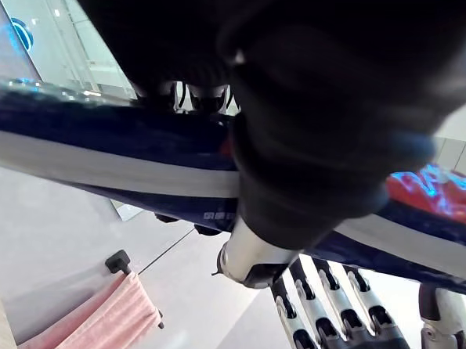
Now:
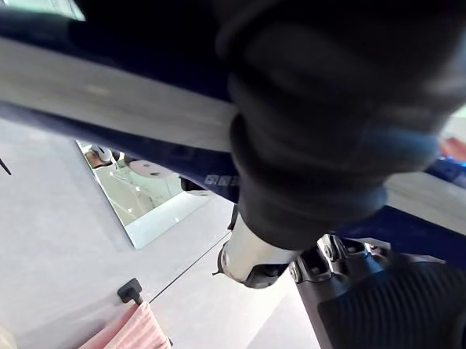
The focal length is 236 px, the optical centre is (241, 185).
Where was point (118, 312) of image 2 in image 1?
[107, 282]
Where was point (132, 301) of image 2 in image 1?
[120, 272]
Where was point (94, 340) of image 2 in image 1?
[83, 306]
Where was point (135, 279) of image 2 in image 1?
[122, 251]
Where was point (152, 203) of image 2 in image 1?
hidden
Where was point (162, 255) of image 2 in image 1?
[150, 229]
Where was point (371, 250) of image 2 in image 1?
hidden
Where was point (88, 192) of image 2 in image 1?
hidden
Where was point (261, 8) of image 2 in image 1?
on the gripper
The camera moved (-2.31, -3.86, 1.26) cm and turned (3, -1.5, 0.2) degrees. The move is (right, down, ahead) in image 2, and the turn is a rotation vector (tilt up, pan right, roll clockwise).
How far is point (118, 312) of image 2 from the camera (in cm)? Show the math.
Match in image 1: (107, 282)
Lens distortion: small
With the camera's turn undone = (107, 282) rotated by (-3, 1.5, -0.2) degrees = (112, 296)
Parallax in y = 296 - 312 = -16 px
Pixels from centre = 296 - 185 = 111 px
Depth = (focal length · move down - pixels from centre · move ahead) / parallax = (236 · (-3.86) - 111 · 1.26) / (-16) = (-910.96 - 139.86) / (-16) = -1050.82 / (-16) = 65.7 cm
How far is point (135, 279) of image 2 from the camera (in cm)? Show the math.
Match in image 1: (122, 251)
Lens distortion: small
With the camera's turn undone = (122, 251) rotated by (-3, 1.5, -0.2) degrees = (128, 264)
Parallax in y = 264 - 279 = -15 px
Pixels from centre = 264 - 185 = 79 px
Depth = (focal length · move down - pixels from centre · move ahead) / parallax = (236 · (-3.86) - 79 · 1.26) / (-15) = (-910.96 - 99.54) / (-15) = -1010.5 / (-15) = 67.4 cm
